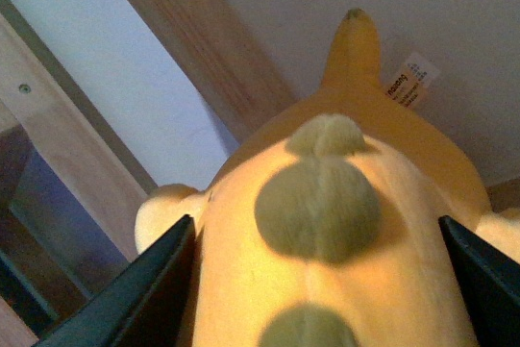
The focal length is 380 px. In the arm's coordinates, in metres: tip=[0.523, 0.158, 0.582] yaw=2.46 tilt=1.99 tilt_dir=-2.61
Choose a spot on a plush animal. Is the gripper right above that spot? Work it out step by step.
Plush animal: pixel (329, 237)
Where the gripper would land: (310, 229)
Offset right in the picture ≈ 0.004 m
Offset up in the picture ≈ -0.030 m
Picture right, in the arm's axes = (cos(yaw), sin(yaw)) = (cos(2.46), sin(2.46)) = (-0.777, 0.630)
Picture up, in the arm's axes = (-sin(yaw), cos(yaw)) = (-0.630, -0.777)
Move = offset right · picture right + offset up · picture up = 0.004 · (-0.777, 0.630) + (-0.030) · (-0.630, -0.777) = (0.016, 0.026) m
Goal = tip + move = (0.523, 0.158) + (0.016, 0.026) = (0.539, 0.184) m
Distance to move = √(0.016² + 0.026²) = 0.031 m
Lined up (within 0.02 m)? 0.031 ≥ 0.02, so no
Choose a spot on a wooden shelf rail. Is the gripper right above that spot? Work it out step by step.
Wooden shelf rail: pixel (176, 16)
Where the gripper would land: (310, 229)
Offset right in the picture ≈ 0.006 m (measured in the arm's xy plane; from this camera angle, the point appears left of the landing spot)
Offset up in the picture ≈ 0.176 m
Picture right, in the arm's axes = (cos(yaw), sin(yaw)) = (cos(2.46), sin(2.46)) = (-0.777, 0.630)
Picture up, in the arm's axes = (-sin(yaw), cos(yaw)) = (-0.630, -0.777)
Move = offset right · picture right + offset up · picture up = 0.006 · (-0.777, 0.630) + 0.176 · (-0.630, -0.777) = (-0.116, -0.133) m
Goal = tip + move = (0.523, 0.158) + (-0.116, -0.133) = (0.407, 0.025) m
Distance to move = √((-0.116)² + (-0.133)²) = 0.176 m
Lined up (within 0.02 m)? 0.176 ≥ 0.02, so no
